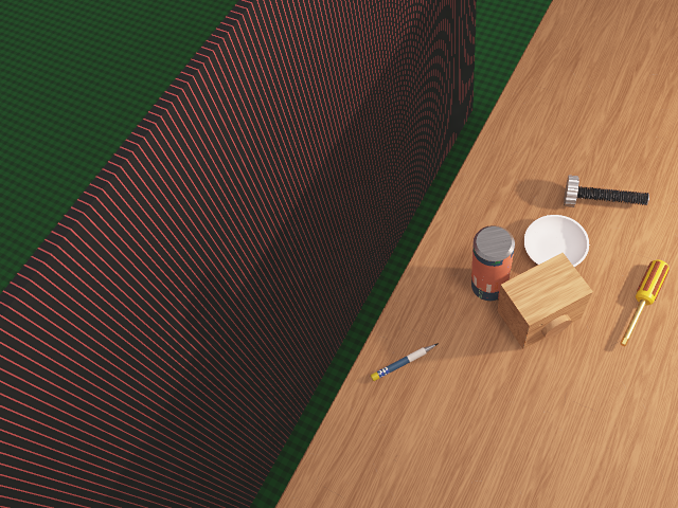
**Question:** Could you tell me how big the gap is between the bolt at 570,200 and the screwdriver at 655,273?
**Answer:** roughly 8.9 centimeters

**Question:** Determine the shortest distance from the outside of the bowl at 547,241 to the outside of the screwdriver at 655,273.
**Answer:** roughly 8.2 centimeters

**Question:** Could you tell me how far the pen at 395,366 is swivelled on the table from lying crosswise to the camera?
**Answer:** roughly 25 degrees

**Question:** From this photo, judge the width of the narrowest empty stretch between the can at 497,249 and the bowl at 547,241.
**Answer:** roughly 4.1 centimeters

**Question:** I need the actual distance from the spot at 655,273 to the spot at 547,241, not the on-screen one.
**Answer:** roughly 15.5 centimeters

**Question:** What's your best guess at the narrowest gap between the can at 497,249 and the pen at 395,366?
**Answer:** roughly 9.1 centimeters

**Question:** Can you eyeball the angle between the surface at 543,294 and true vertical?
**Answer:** roughly 90 degrees

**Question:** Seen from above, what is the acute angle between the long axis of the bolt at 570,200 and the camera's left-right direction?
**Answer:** roughly 13 degrees

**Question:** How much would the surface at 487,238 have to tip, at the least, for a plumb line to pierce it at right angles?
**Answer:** roughly 0 degrees

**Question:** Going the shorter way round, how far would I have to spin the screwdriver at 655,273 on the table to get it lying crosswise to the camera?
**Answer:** roughly 57 degrees

